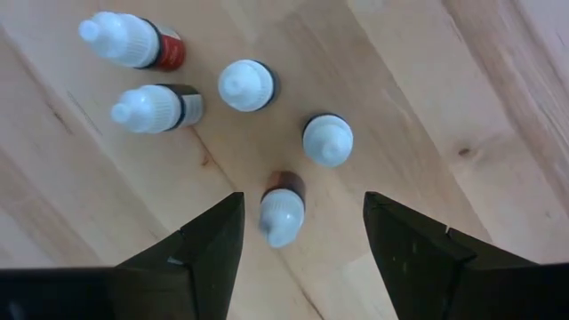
camera to the spot at column 57, row 215 distance pls
Answer:
About 15.5 centimetres.
how far away is the spot at column 14, row 124 from the spot at column 31, row 214
Answer:
About 4.9 centimetres.
How far is the spot at column 17, row 25 from me, looking through this camera?
Answer:
About 13.4 centimetres.
I'd like to know the distance between the spot at column 17, row 25 and the spot at column 548, row 54.
Answer:
About 23.5 centimetres.
Say whether the spot at column 31, row 214 is located less than 10 centimetres from the camera that shot this.
Answer:
No.
